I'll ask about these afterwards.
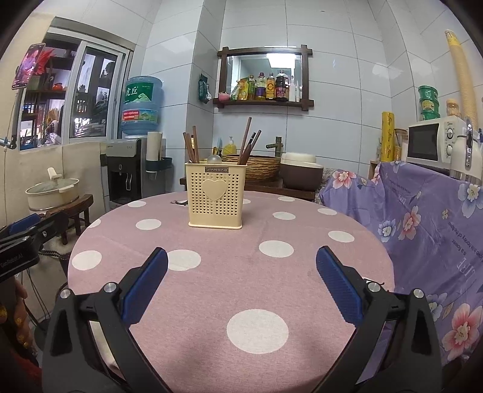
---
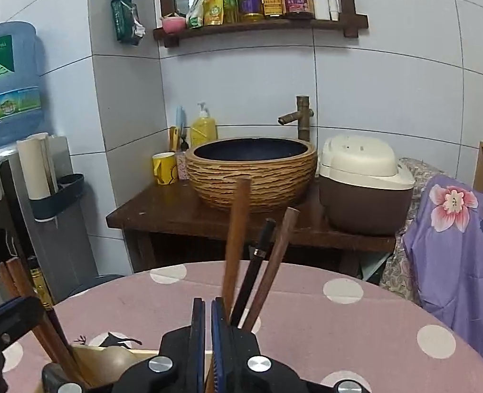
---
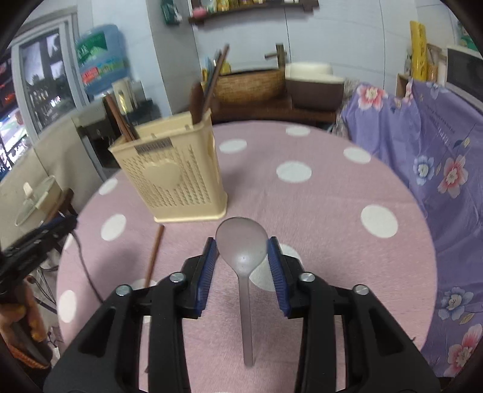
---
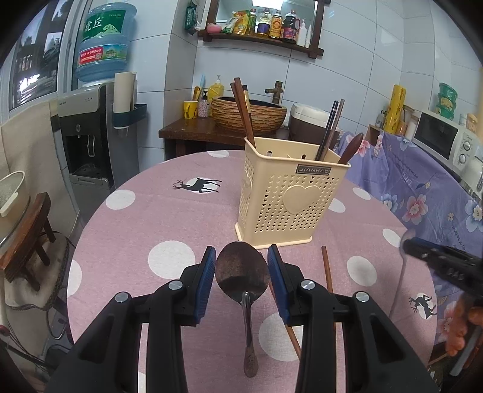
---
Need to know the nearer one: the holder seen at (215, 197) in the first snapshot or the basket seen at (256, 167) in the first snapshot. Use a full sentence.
In the depth comparison of the holder seen at (215, 197) in the first snapshot and the basket seen at (256, 167) in the first snapshot, the closer one is the holder.

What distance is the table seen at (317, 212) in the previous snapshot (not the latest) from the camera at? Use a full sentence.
The distance between the camera and the table seen at (317, 212) in the previous snapshot (not the latest) comes out to 10.8 in.

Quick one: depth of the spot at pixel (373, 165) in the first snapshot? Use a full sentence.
The spot at pixel (373, 165) in the first snapshot appears at a camera distance of 44.4 in.

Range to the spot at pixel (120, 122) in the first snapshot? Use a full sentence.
The z-distance from the camera to the spot at pixel (120, 122) in the first snapshot is 41.3 in.

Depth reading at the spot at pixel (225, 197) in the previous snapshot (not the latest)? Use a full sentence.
Relative to the camera, the spot at pixel (225, 197) in the previous snapshot (not the latest) sits at a depth of 12.4 in.

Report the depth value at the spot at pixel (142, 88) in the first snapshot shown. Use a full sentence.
In camera coordinates, the spot at pixel (142, 88) in the first snapshot shown has a depth of 34.0 in.

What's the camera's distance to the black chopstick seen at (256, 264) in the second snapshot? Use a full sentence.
The black chopstick seen at (256, 264) in the second snapshot is at a depth of 6.8 in.

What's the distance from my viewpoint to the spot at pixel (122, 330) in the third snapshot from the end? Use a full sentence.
The depth of the spot at pixel (122, 330) in the third snapshot from the end is 14.9 in.

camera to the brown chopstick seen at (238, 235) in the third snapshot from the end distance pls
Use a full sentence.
In camera coordinates, the brown chopstick seen at (238, 235) in the third snapshot from the end has a depth of 5.5 in.

